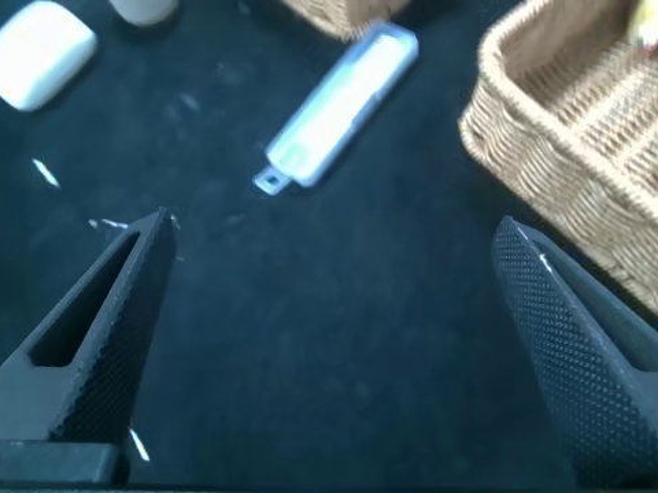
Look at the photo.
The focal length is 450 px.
**Question:** Camera distance of the spot at pixel (x=136, y=356)? Use a full sentence.
**Answer:** The estimated depth of the spot at pixel (x=136, y=356) from the camera is 96 mm.

**Question:** Estimate the distance that separates the spot at pixel (x=395, y=444) and the spot at pixel (x=609, y=54). Use a full sentence.
**Answer:** The actual distance between the spot at pixel (x=395, y=444) and the spot at pixel (x=609, y=54) is close to 269 mm.

**Question:** Let me know the depth of the spot at pixel (x=166, y=232). Use a full sentence.
**Answer:** The spot at pixel (x=166, y=232) lies at roughly 116 mm from the camera.

**Question:** In terms of distance to the camera, which is greater: the spot at pixel (x=395, y=444) or the spot at pixel (x=609, y=54)? Use a full sentence.
**Answer:** Of the spot at pixel (x=395, y=444) and the spot at pixel (x=609, y=54), the more distant from the viewpoint is the spot at pixel (x=609, y=54).

**Question:** How far is the spot at pixel (x=598, y=132) from me, looking through this camera? Answer in a sentence.
**Answer:** The distance from the camera to the spot at pixel (x=598, y=132) comes out to 273 mm.

**Question:** Estimate the camera's range to the spot at pixel (x=98, y=291). Tell me briefly.
**Answer:** The spot at pixel (x=98, y=291) sits 93 mm from the camera.

**Question:** Quick one: depth of the spot at pixel (x=568, y=236)? Use a full sentence.
**Answer:** In this image, the depth of the spot at pixel (x=568, y=236) is roughly 257 mm.

